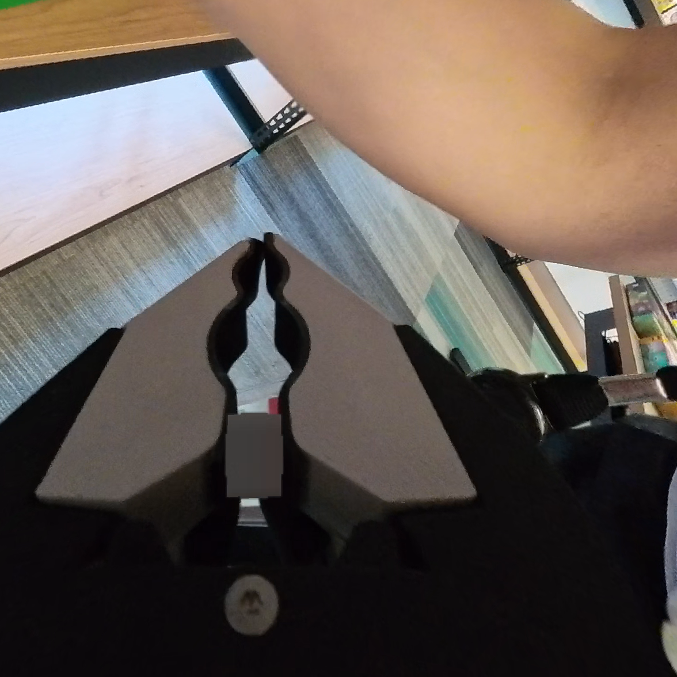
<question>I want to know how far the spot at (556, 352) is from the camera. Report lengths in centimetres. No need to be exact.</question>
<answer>350 cm</answer>
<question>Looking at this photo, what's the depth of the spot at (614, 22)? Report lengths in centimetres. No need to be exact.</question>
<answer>274 cm</answer>
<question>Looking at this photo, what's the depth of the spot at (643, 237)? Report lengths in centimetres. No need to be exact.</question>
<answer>20 cm</answer>
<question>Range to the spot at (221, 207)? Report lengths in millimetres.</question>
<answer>1312 mm</answer>
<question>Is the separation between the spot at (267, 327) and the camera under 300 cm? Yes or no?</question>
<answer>Yes</answer>
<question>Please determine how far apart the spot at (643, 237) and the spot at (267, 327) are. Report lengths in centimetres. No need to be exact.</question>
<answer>118 cm</answer>
